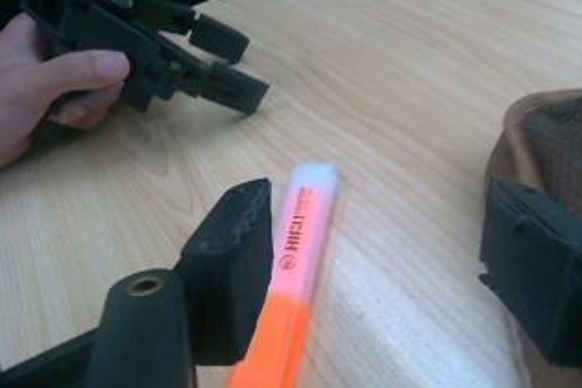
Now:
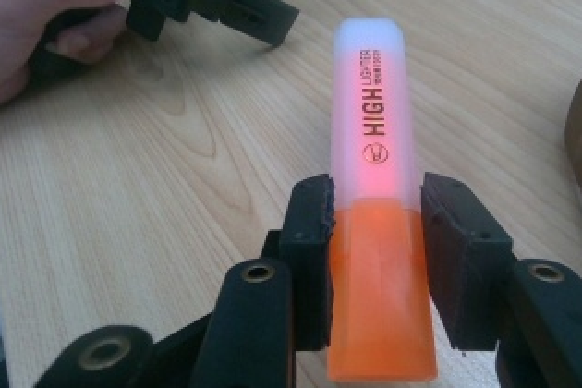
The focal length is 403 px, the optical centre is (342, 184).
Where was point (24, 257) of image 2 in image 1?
[20, 304]
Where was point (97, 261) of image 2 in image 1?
[85, 306]
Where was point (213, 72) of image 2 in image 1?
[194, 137]
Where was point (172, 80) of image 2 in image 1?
[158, 144]
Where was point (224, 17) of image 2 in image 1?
[204, 93]
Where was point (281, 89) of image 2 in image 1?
[252, 152]
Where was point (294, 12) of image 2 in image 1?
[265, 87]
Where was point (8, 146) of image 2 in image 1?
[8, 204]
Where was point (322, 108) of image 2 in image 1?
[286, 169]
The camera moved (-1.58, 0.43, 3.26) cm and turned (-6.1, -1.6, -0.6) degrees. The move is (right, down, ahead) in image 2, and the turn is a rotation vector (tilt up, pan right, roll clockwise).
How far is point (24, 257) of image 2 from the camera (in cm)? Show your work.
Match in image 1: (20, 304)
Lens distortion: small
With the camera's turn undone = (20, 304) rotated by (6.1, 1.6, 0.6) degrees = (45, 253)
Parallax in x = 45 − 24 = 21 px
Pixels from centre = 45 − 342 = -297 px
Depth = (focal length × move right − pixels from centre × move ahead) / parallax = (403 × (-1.58) − (-297) × 3.26) / 21 = (-636.74 − (-968.22)) / 21 = 331.48 / 21 = 15.8 cm
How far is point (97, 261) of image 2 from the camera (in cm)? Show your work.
Match in image 1: (85, 306)
Lens distortion: small
With the camera's turn undone = (85, 306) rotated by (6.1, 1.6, 0.6) degrees = (106, 256)
Parallax in x = 106 − 97 = 9 px, too small to triangulate
Depth ≈ 16.1 cm
